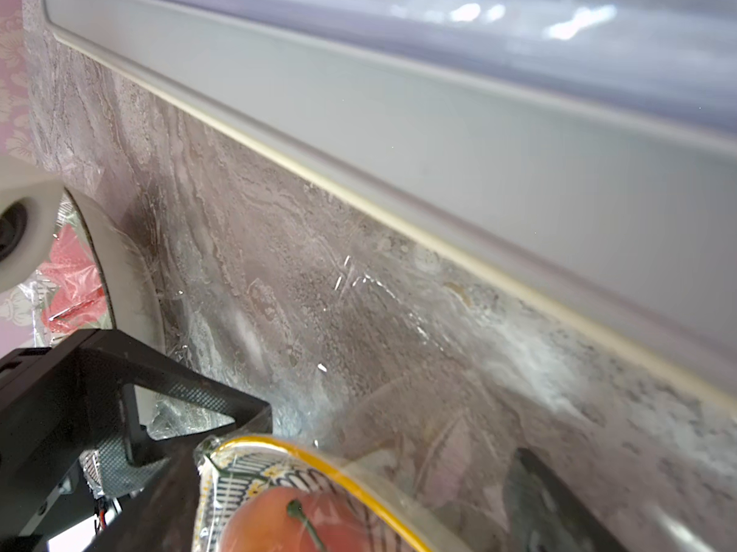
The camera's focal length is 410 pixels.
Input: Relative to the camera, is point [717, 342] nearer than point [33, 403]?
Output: yes
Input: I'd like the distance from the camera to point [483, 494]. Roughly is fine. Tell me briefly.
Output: About 131 millimeters.
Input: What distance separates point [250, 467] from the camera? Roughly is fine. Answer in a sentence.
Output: It's 141 millimeters away.
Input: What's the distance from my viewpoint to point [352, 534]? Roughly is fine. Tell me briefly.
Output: Roughly 117 millimeters from the viewpoint.
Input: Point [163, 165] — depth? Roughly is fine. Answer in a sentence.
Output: It's roughly 237 millimeters from the lens.
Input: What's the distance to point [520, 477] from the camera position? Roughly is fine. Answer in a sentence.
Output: The camera is 93 millimeters from point [520, 477].
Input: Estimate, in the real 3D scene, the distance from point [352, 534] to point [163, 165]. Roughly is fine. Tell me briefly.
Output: Around 212 millimeters, point to point.
